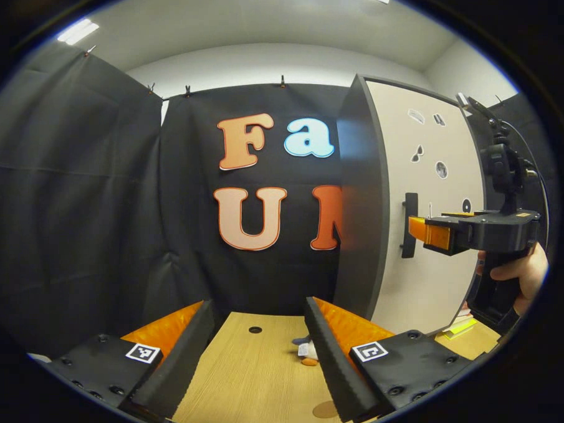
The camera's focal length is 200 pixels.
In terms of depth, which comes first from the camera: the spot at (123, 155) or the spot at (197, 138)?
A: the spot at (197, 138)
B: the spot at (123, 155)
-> B
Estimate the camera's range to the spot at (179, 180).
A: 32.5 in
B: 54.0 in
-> A
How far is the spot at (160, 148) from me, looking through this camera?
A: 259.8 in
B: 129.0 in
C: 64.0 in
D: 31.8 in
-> D
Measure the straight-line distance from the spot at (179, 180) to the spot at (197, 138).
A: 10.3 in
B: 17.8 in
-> A
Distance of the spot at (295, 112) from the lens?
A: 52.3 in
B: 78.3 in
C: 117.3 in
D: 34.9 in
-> D
